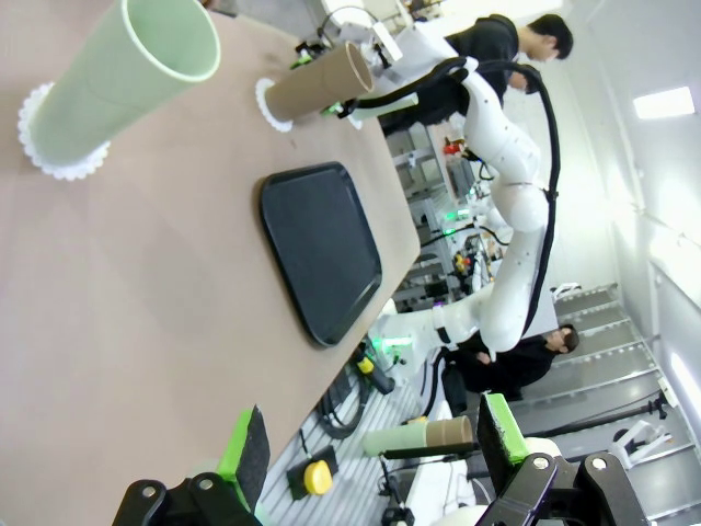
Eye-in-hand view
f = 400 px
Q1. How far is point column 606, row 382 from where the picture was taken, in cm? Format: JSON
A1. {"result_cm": 323}

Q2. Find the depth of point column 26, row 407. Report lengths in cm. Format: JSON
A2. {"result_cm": 20}

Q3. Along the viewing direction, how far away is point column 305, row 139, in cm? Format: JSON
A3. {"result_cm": 68}

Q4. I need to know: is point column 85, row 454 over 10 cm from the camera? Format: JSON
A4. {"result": true}

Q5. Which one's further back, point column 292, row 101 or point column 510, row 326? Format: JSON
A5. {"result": "point column 510, row 326"}

